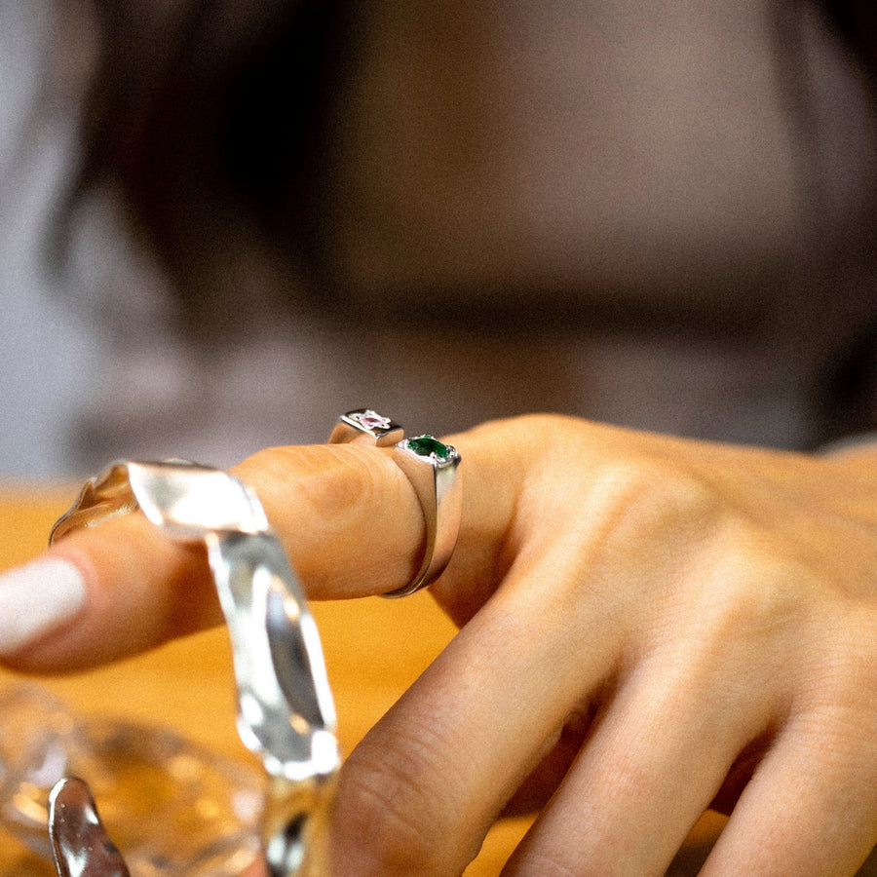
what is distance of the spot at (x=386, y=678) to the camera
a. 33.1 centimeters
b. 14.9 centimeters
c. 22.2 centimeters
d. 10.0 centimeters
c. 22.2 centimeters
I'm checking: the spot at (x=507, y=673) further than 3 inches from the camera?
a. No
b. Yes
b. Yes
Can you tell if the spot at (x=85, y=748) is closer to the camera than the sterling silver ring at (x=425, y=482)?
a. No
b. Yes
a. No
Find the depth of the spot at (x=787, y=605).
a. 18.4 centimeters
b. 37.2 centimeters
a. 18.4 centimeters
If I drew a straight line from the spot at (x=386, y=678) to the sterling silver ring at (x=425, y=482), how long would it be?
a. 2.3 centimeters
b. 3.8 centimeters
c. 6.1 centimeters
c. 6.1 centimeters
